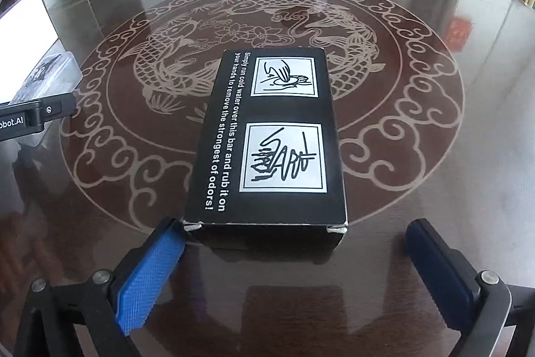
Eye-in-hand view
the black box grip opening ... 2.0 in
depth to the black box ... 3.5 in
